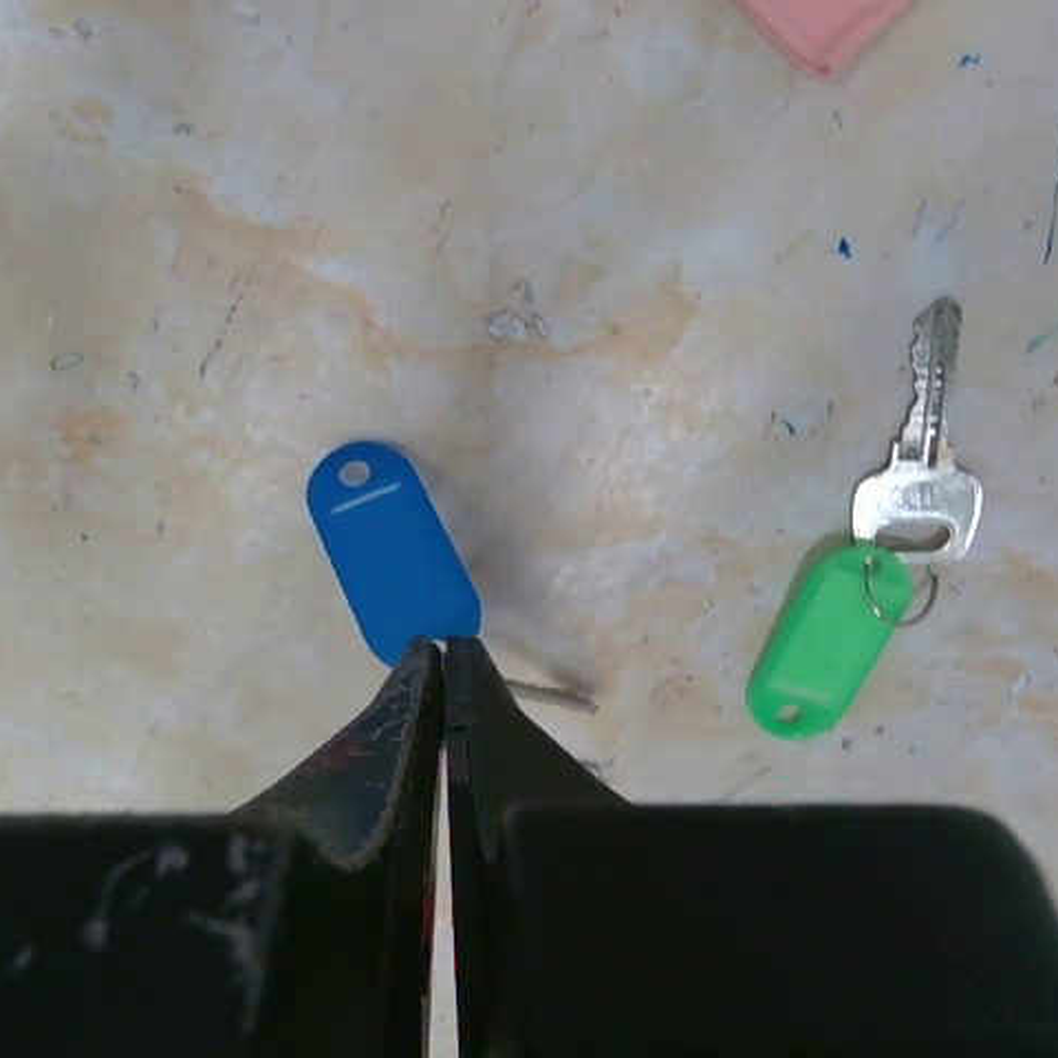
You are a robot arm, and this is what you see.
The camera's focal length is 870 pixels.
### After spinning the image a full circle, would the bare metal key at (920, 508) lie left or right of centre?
right

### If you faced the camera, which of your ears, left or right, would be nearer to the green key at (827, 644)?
left

